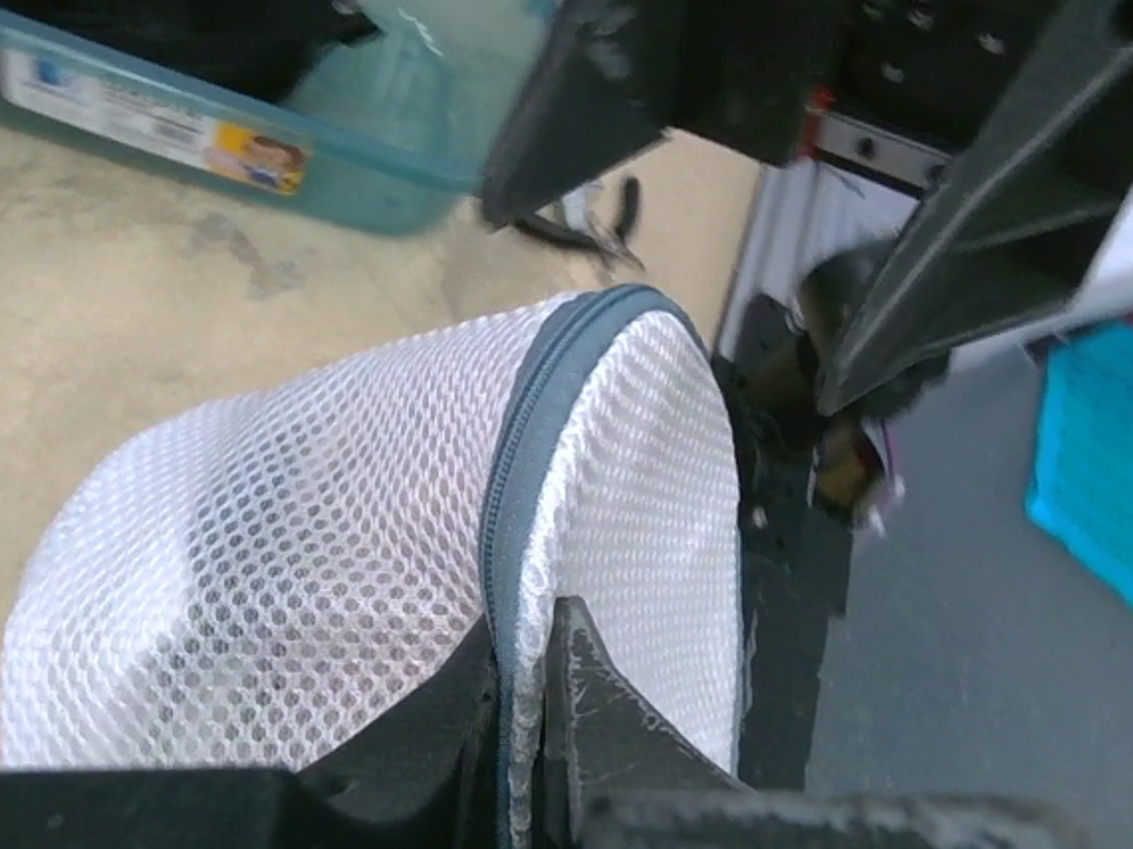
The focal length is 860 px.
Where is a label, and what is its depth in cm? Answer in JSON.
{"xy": [72, 96], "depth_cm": 36.8}
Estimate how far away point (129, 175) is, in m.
0.418
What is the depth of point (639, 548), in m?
0.177
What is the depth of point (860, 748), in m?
0.479
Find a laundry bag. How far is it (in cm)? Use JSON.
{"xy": [376, 506], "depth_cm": 14.9}
